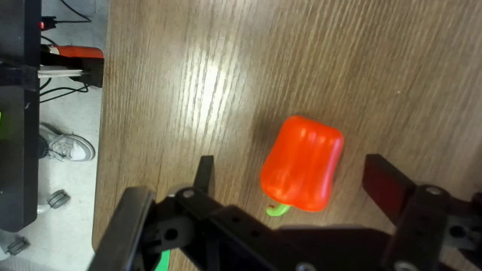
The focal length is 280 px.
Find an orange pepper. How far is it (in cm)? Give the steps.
Pixel: (301, 166)
Endpoints: (265, 160), (332, 178)
Size in pixels = √((332 - 265)² + (178 - 160)²) = 69 px
Actual size ≈ 4.3 cm
Distance = focal length · actual size / size in pixels = 280 · 4.3 / 69 = 17.4 cm
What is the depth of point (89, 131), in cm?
101.1
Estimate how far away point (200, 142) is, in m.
0.228
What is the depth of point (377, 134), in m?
0.206
